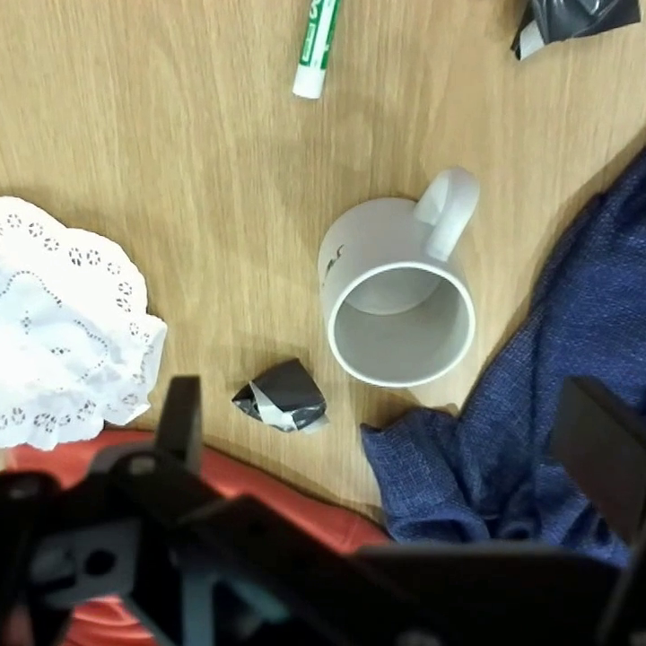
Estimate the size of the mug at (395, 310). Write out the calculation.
Actual span ≈ 12.6 cm
Edge pixels: (393, 386), (400, 199)
Span in the image = √((400 - 393)² + (386 - 199)²) = 187 px
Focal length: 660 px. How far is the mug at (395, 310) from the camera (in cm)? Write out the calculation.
Depth = focal length × actual span / span in the image = 660 × 12.6 / 187 = 44.5 cm
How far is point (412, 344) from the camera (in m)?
0.45
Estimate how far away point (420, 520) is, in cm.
56.0
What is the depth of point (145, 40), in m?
0.42
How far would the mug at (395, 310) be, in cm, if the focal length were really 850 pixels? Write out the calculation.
Depth = focal length × actual span / span in the image = 850 × 12.6 / 187 = 57.3 cm
